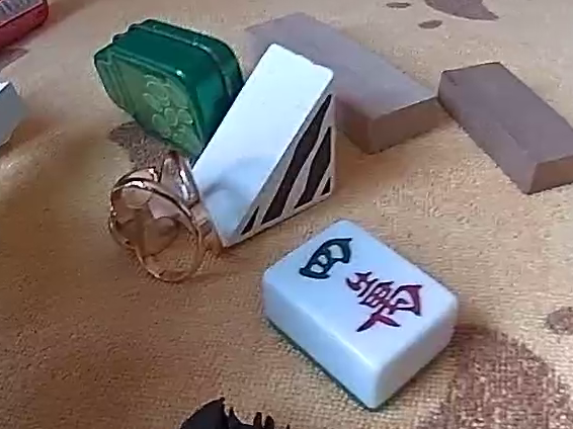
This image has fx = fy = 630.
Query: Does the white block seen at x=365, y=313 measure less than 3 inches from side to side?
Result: yes
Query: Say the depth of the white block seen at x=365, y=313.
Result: about 0.137 meters
